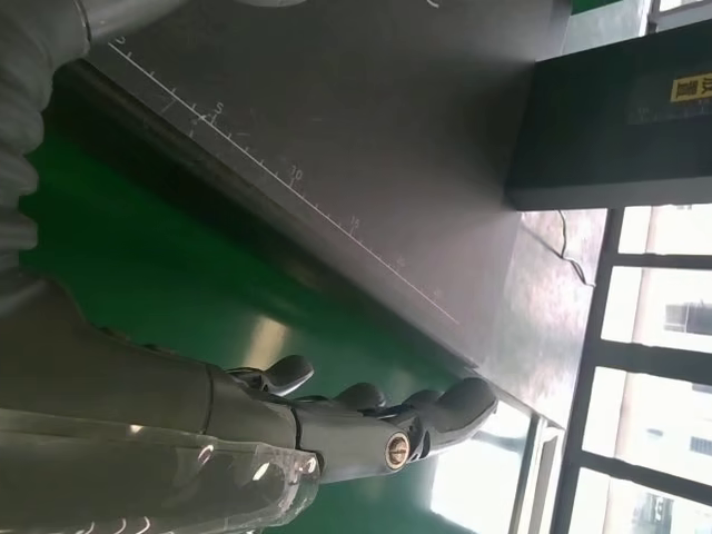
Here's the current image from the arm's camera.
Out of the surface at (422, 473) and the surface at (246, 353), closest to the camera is the surface at (246, 353).
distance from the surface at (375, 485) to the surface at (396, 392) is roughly 87 mm
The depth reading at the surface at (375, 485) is 433 mm.
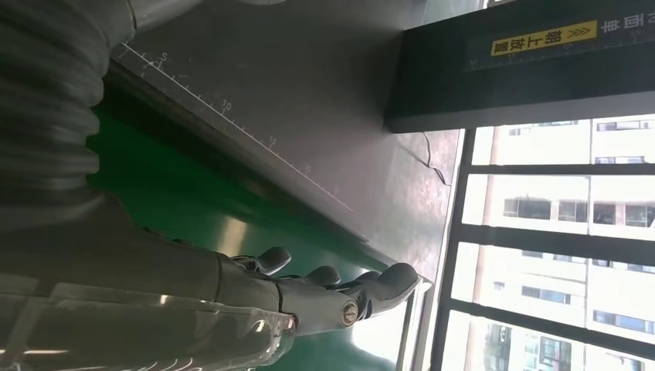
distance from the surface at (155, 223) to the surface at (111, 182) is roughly 48 mm
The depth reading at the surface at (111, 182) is 242 mm.
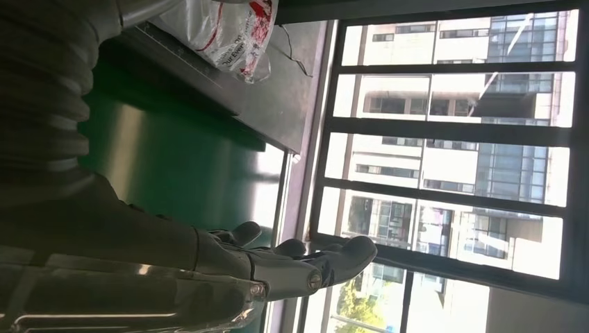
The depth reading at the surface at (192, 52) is 344 mm.
